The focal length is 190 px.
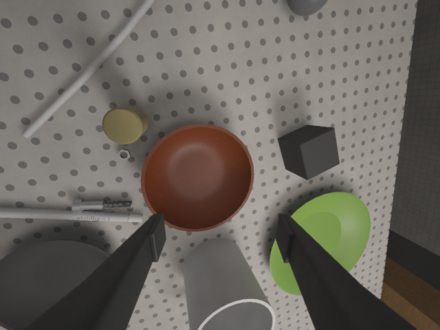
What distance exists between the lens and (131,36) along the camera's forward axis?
163mm

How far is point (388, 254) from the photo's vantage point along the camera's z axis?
178.0cm

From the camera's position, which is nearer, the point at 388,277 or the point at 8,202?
the point at 8,202

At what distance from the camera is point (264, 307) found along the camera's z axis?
196 millimetres

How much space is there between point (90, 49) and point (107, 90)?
32mm

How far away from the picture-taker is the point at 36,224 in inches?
7.15

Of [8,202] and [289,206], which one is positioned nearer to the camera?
[8,202]

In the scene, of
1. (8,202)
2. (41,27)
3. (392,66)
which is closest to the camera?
(41,27)

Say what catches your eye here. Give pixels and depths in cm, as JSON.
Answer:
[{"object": "bolt", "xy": [98, 204], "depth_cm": 18.3}, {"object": "cylinder", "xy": [125, 125], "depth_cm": 12.5}, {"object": "pen", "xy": [69, 215], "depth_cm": 17.9}, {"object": "bowl", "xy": [198, 177], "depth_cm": 20.8}, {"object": "mug", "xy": [223, 288], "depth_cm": 17.4}, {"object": "cube", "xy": [309, 150], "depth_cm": 19.2}]

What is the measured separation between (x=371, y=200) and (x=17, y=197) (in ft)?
1.42

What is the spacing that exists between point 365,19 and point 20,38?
327 millimetres

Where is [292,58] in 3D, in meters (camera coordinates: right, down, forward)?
(0.078, -0.113, 0.205)

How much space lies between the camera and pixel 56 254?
190mm

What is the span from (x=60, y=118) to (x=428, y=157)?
2.139 feet

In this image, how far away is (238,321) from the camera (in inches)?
8.43

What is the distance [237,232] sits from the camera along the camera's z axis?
0.809 feet

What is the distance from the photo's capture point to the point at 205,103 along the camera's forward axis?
0.635 ft

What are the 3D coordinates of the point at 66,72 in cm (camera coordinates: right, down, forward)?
(-12.5, -7.5, 15.7)
